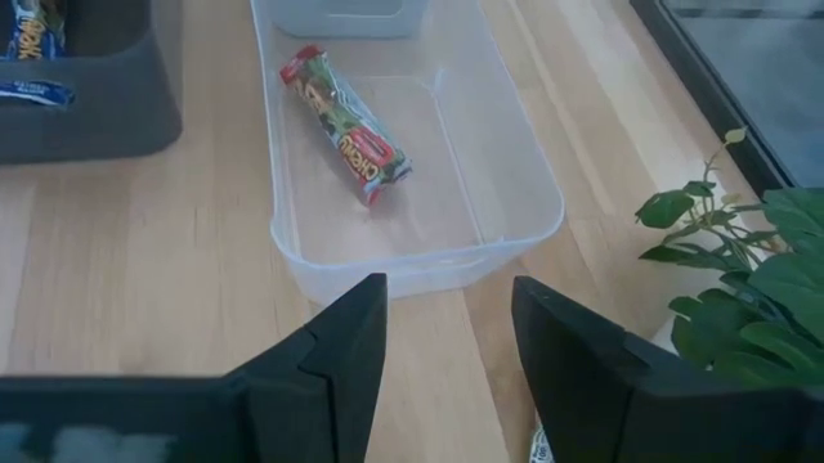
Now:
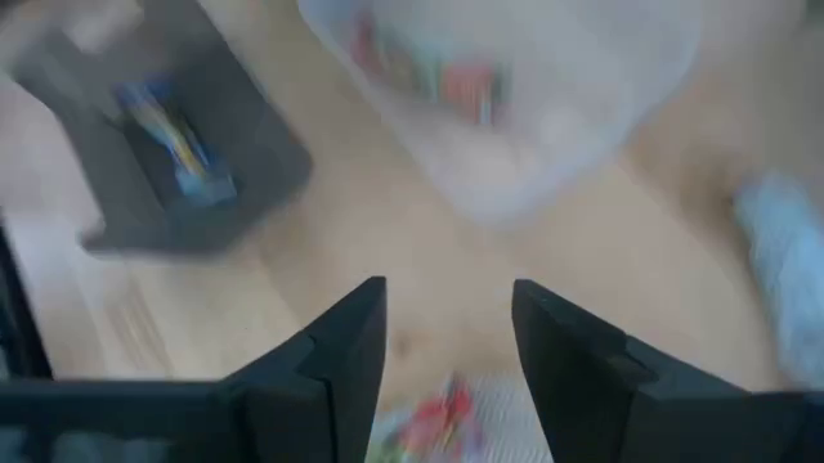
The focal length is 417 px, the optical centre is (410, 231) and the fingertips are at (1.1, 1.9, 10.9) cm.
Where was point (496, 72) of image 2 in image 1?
[396, 156]
